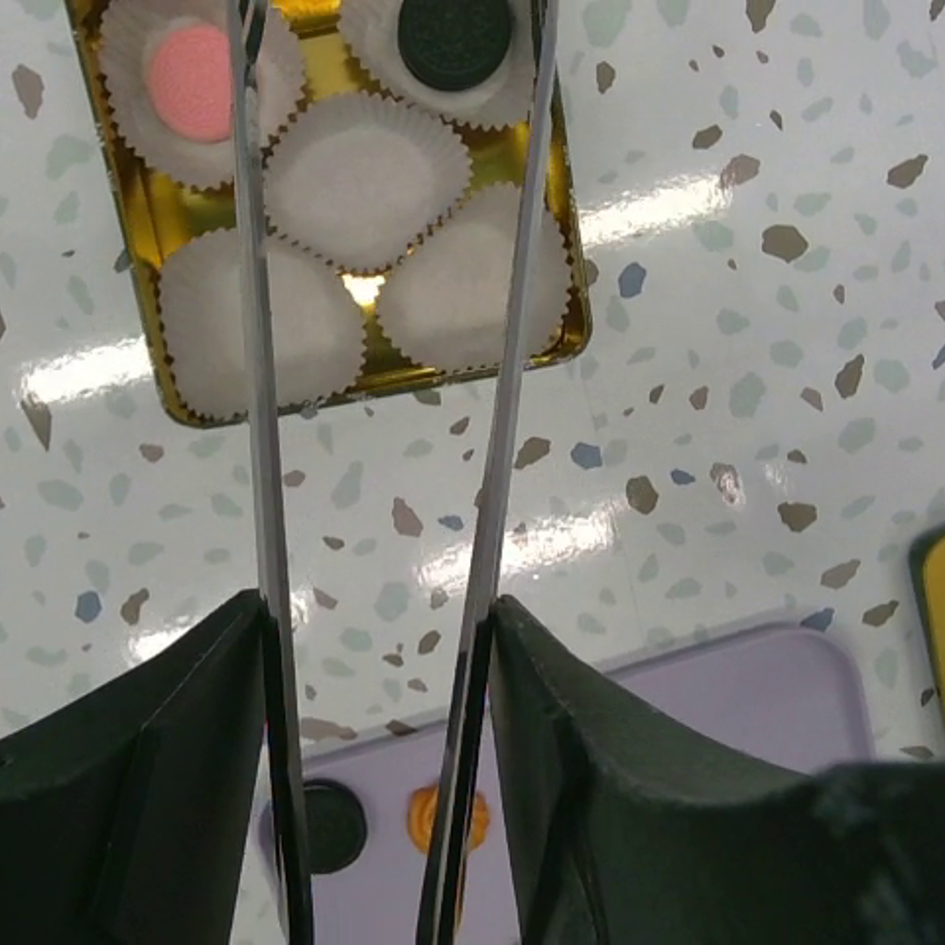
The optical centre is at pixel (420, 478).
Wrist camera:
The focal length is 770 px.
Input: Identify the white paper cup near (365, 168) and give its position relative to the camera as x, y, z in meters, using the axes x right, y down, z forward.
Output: [-0.022, -0.124, 0.306]
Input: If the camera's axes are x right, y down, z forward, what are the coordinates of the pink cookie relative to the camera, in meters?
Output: [-0.092, -0.164, 0.308]
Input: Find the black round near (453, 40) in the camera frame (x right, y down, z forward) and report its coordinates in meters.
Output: [0.013, -0.173, 0.301]
